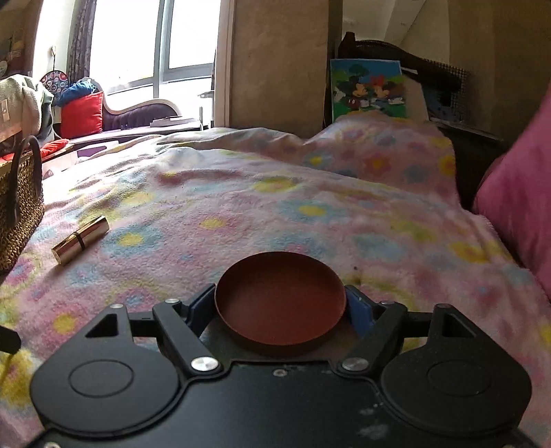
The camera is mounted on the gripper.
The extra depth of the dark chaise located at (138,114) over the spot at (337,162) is 44.6 inches.
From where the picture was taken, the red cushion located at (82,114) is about 57.8 inches away.
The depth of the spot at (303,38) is 26.4 inches.
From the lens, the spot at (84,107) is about 57.6 inches away.
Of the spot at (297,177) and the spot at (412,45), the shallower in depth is the spot at (297,177).
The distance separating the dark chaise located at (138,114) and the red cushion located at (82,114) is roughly 21.3 inches.
